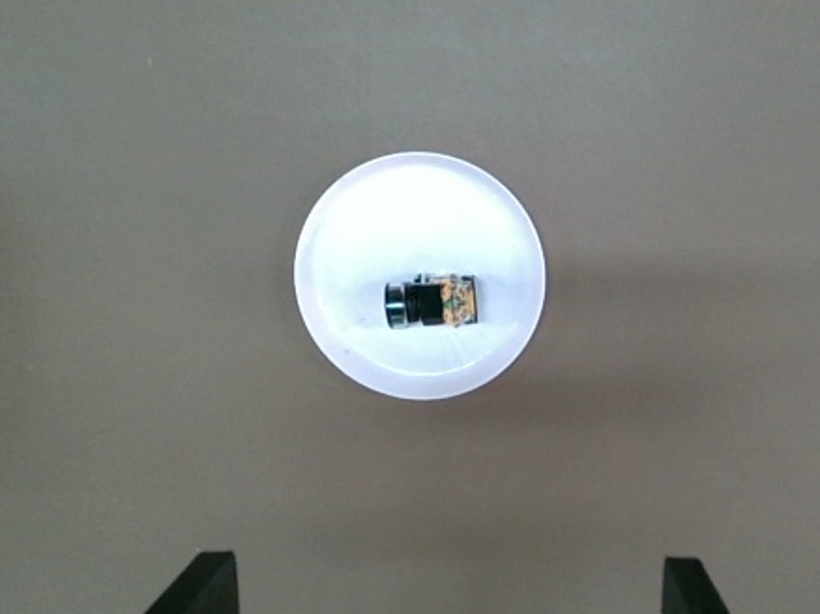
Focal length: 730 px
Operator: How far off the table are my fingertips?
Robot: 39.5 cm
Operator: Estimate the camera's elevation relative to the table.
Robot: 54.3 cm
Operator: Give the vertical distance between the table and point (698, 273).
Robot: 0.0 cm
